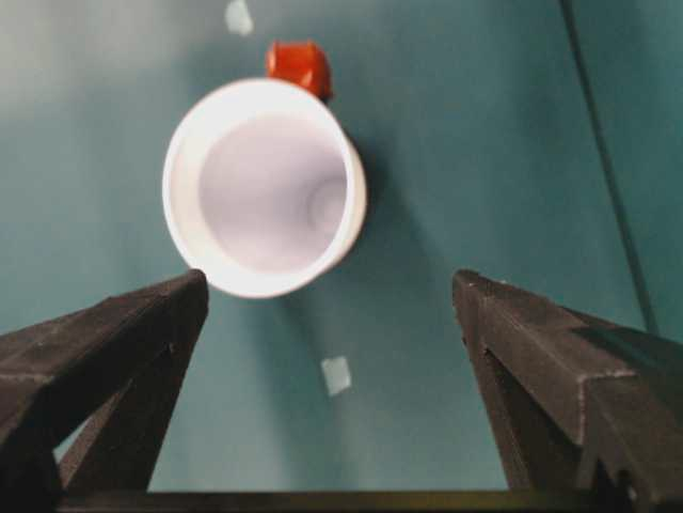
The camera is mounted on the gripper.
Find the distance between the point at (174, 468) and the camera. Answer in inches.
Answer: That's 13.5 inches.
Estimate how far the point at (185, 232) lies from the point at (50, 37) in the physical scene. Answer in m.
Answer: It comes to 0.160 meters.
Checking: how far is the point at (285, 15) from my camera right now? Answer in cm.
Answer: Approximately 32.8 centimeters.
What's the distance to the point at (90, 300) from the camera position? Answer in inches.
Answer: Depth: 13.4 inches.
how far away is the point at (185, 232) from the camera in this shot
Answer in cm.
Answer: 25.7 centimeters from the camera.
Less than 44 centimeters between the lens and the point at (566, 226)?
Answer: Yes.
